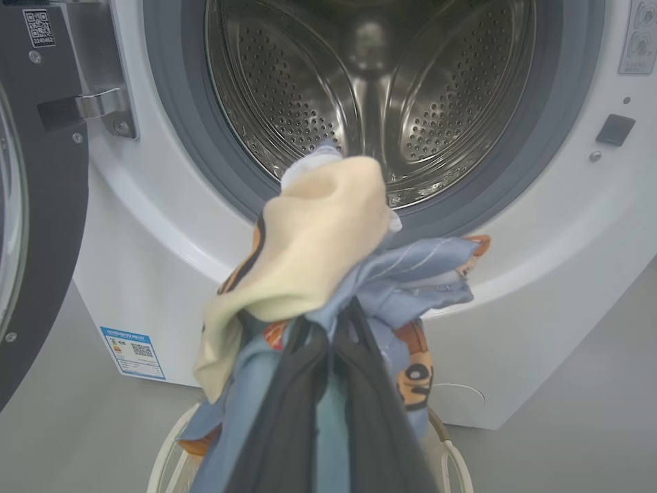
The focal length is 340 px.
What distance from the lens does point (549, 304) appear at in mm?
316

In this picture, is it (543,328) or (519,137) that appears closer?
(519,137)

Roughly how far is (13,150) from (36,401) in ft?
1.437

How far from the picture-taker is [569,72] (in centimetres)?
21.9

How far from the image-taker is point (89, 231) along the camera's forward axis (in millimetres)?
327

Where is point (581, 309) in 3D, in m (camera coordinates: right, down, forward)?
(0.242, 0.060, 0.308)

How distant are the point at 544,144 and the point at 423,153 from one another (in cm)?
38.2

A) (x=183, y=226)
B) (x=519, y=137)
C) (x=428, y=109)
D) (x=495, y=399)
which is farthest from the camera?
(x=428, y=109)

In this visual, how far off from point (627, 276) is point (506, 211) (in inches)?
4.73

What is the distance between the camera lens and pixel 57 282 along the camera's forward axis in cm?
25.1

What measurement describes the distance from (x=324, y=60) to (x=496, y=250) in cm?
41.1

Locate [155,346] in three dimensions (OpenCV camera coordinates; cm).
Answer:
(-22.0, 12.6, 43.0)

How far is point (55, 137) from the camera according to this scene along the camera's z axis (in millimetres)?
218

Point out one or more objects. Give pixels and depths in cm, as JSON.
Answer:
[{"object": "door", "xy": [50, 226], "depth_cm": 23.2}]

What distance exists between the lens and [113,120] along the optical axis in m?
0.272

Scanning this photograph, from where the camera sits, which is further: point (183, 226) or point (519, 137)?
point (183, 226)

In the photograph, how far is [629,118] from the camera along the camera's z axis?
22.8 cm

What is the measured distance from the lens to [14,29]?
17.5 cm
